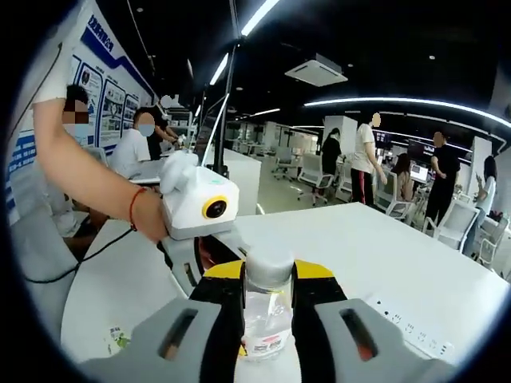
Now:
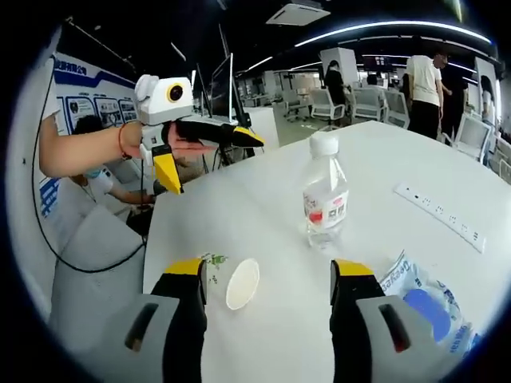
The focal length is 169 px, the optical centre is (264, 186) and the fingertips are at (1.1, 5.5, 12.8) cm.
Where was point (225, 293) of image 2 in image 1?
out of view
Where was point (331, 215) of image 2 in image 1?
[259, 349]
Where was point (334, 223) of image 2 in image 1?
[262, 354]
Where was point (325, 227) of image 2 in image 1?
[250, 356]
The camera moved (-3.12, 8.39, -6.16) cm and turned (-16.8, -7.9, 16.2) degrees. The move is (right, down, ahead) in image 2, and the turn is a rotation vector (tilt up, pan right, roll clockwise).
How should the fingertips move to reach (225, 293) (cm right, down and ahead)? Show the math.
In image 1: out of view, so can't triangulate
Depth by eye ≈ 16.1 cm
Right of the camera ≈ -4.5 cm
Down from the camera ≈ 12.3 cm
Offset = (right, down, depth) − fingertips = (-4.5, 12.3, 16.1) − (1.1, 5.5, 12.8) = (-5.6, 6.8, 3.3) cm
Between the fingers? no
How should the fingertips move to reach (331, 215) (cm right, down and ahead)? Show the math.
In image 1: (259, 349)
Lens distortion: too large to triangulate
Depth by eye ≈ 19.3 cm
Right of the camera ≈ 8.2 cm
Down from the camera ≈ 3.6 cm
Offset = (right, down, depth) − fingertips = (8.2, 3.6, 19.3) − (1.1, 5.5, 12.8) = (7.1, -1.9, 6.5) cm
Between the fingers? no
